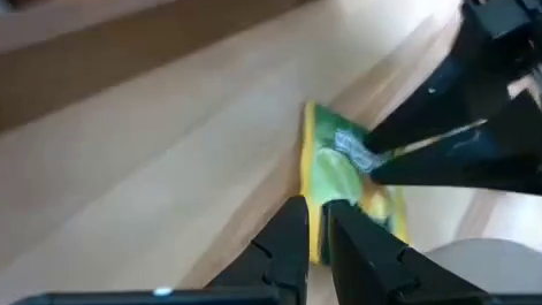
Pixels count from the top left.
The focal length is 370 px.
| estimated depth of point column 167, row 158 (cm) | 13.8 |
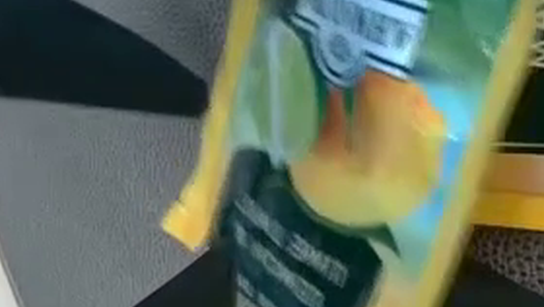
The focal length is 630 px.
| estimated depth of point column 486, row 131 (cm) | 8.6 |
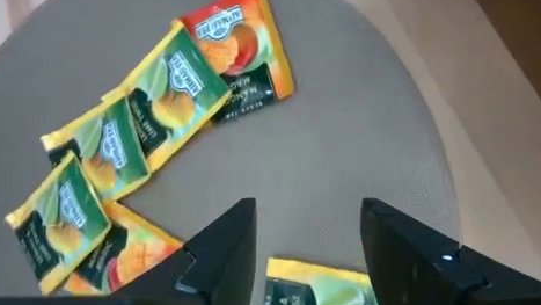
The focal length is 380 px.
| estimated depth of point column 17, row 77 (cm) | 29.2 |
